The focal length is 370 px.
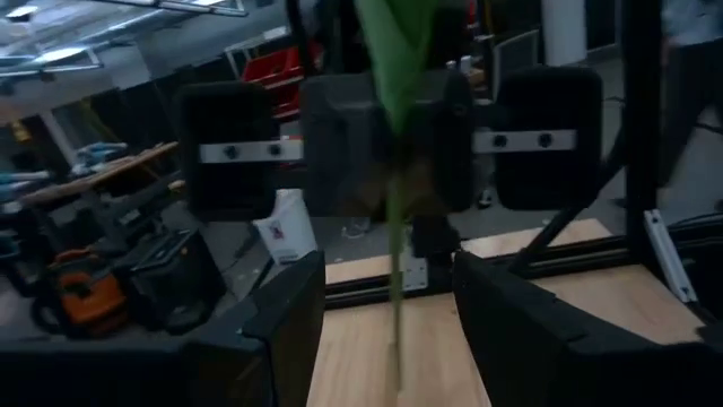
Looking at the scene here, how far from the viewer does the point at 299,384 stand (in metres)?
0.077

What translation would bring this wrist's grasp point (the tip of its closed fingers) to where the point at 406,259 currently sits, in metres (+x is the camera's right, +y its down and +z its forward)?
(0.083, 0.097, 0.697)

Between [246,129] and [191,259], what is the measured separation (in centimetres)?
247.6

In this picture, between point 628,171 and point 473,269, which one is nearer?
point 473,269

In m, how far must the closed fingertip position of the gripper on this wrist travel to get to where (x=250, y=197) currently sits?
0.099

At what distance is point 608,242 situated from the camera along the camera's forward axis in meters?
0.720

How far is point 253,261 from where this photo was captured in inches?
117.63

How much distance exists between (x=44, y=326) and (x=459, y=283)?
3.298m

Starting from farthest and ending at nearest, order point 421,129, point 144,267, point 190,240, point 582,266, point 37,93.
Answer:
point 37,93 > point 190,240 > point 144,267 > point 582,266 > point 421,129

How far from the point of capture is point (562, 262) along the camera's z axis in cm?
70.9

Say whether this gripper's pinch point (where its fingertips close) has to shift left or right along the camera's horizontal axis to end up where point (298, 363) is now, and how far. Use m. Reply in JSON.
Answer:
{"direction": "left", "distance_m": 0.024}

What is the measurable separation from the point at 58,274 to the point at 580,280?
2.967m

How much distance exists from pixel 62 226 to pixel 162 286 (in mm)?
1657

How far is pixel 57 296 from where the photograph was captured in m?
2.383

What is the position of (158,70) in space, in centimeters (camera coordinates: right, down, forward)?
(-257.6, -170.7, 455.0)

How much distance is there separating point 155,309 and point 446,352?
227.4cm

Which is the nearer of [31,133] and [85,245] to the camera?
[85,245]

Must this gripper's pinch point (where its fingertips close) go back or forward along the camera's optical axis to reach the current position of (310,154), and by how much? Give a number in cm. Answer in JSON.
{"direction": "forward", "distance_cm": 4.2}

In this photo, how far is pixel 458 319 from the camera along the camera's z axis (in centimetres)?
67.2

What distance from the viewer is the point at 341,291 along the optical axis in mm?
825

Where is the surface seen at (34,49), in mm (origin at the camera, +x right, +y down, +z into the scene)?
(-3822, -1827, 4204)

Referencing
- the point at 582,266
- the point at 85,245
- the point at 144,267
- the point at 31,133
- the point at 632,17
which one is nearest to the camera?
the point at 632,17

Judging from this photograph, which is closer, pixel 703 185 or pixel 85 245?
pixel 703 185

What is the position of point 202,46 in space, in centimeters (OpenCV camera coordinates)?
(-203.7, -202.0, 458.8)

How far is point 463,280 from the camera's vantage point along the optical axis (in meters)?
0.099

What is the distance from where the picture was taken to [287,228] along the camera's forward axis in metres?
2.606

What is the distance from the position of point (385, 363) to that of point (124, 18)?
5.365 meters
